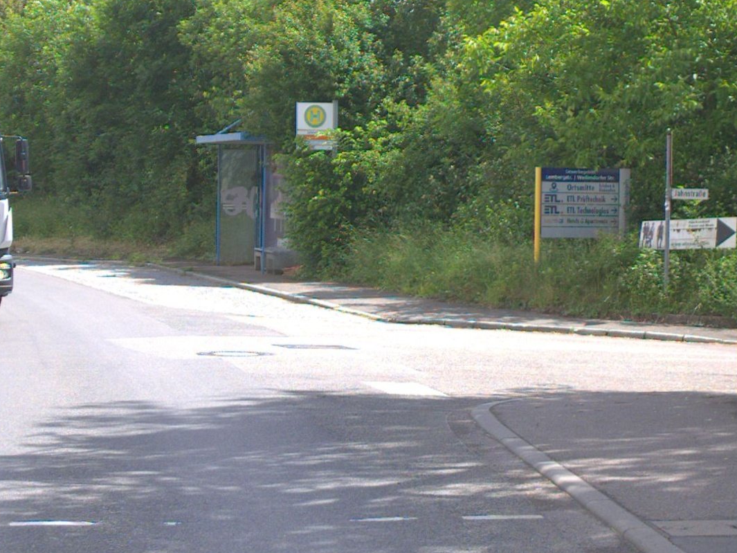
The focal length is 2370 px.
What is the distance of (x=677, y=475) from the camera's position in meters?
12.5

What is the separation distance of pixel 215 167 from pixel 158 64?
310cm

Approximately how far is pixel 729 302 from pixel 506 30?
9189mm

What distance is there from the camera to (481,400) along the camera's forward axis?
1855cm

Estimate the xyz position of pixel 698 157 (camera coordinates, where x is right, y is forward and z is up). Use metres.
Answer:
(4.98, 36.06, 1.79)

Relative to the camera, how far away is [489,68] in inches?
1500

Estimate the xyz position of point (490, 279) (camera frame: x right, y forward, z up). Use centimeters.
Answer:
(191, 3730, -4)

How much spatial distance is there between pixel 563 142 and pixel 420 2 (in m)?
10.1

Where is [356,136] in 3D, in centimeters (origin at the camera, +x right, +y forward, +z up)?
(-22, 4548, 267)

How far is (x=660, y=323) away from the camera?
3315 centimetres

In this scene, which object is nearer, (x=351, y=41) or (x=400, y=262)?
(x=400, y=262)

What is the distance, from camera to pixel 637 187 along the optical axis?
1431 inches

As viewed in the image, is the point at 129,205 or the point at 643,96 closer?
the point at 643,96

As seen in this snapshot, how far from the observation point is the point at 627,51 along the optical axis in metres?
36.3

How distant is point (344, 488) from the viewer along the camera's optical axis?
12283mm

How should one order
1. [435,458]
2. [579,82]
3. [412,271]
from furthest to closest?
1. [412,271]
2. [579,82]
3. [435,458]

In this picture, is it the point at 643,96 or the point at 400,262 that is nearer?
the point at 643,96

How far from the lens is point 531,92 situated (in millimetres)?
44054

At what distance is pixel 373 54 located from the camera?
151 feet

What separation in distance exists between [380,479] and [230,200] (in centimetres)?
4875

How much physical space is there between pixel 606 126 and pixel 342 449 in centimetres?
2236

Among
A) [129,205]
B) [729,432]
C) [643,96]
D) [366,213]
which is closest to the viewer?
[729,432]

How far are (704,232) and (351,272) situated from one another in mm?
11645
